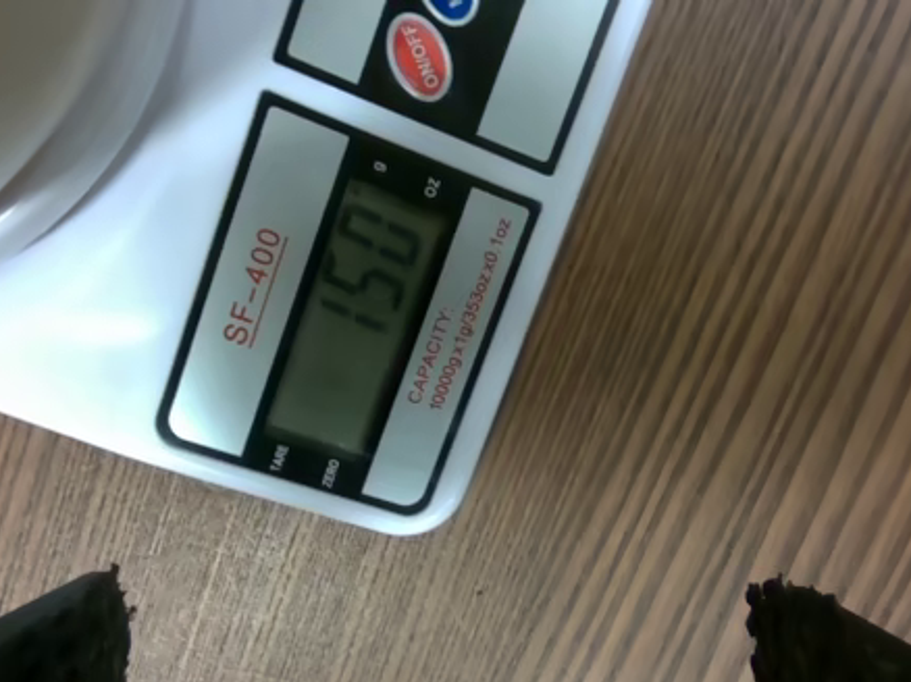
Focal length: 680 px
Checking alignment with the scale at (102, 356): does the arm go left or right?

Left.

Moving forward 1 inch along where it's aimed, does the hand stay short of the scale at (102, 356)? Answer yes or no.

Yes.

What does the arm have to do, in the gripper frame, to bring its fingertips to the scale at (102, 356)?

6.5 cm to the left, 2.1 cm up and 4.3 cm forward.

